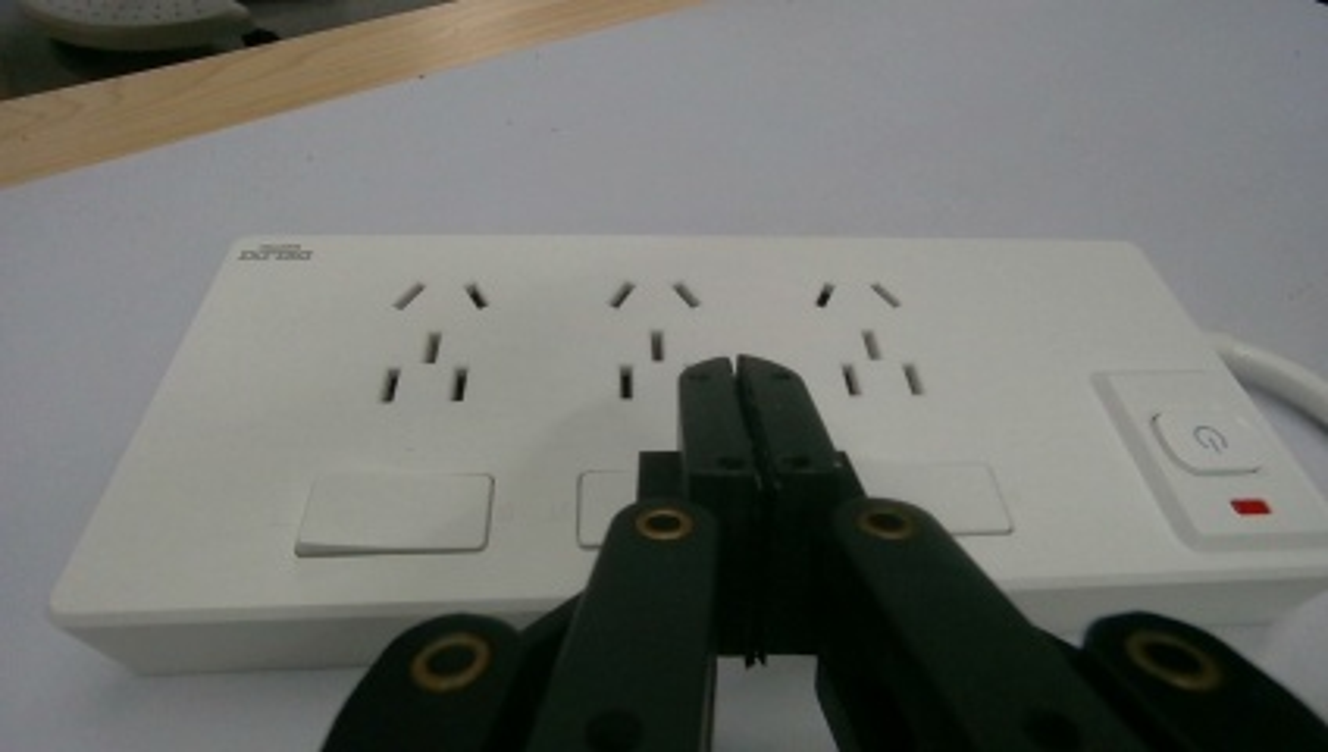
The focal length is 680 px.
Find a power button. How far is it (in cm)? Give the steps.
Position in the image: (1210, 440)
Endpoints: (1163, 443), (1260, 443)
Size in the image = 1260 - 1163 = 97 px
Actual size: about 1.9 cm
Depth = focal length * actual size / size in the image = 680 * 1.9 / 97 = 13.3 cm
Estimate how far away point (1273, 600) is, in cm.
12.1
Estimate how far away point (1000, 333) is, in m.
0.143
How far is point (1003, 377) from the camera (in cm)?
13.5
